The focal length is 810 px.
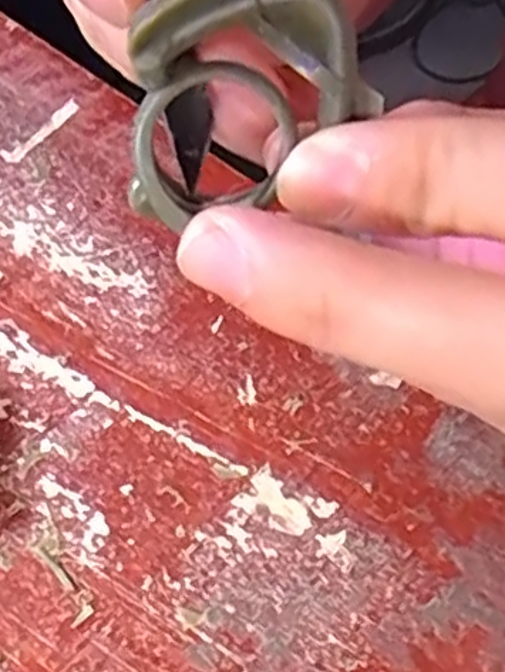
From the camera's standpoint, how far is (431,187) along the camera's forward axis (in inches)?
4.12

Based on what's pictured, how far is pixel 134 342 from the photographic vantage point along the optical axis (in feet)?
0.650

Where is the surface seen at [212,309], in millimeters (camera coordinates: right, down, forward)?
(-10, -7, 203)

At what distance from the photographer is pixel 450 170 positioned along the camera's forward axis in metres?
0.103

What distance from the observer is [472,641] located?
0.532ft

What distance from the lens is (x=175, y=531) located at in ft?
0.564

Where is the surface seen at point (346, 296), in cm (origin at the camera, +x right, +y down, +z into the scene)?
(1.1, -0.5, 9.6)

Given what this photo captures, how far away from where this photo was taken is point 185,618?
16.2 cm

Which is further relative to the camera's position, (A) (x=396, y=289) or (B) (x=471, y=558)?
(B) (x=471, y=558)

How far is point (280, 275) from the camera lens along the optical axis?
0.321 ft

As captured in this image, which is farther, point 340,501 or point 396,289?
point 340,501

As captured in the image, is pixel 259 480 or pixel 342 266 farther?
pixel 259 480

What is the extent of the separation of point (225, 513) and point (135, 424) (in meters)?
0.030

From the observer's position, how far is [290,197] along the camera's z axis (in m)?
0.114

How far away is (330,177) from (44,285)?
0.115 meters

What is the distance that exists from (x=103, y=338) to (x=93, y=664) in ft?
0.254

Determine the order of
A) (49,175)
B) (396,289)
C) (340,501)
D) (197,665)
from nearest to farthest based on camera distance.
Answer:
(396,289) → (197,665) → (340,501) → (49,175)

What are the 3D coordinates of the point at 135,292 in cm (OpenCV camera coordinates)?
(-3.0, -1.1, 20.6)

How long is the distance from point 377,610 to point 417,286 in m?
0.094

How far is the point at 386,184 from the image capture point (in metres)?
0.108

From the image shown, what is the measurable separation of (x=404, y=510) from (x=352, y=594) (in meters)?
0.023

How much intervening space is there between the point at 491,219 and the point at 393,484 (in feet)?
0.301

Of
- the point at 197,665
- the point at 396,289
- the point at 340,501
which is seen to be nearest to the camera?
the point at 396,289
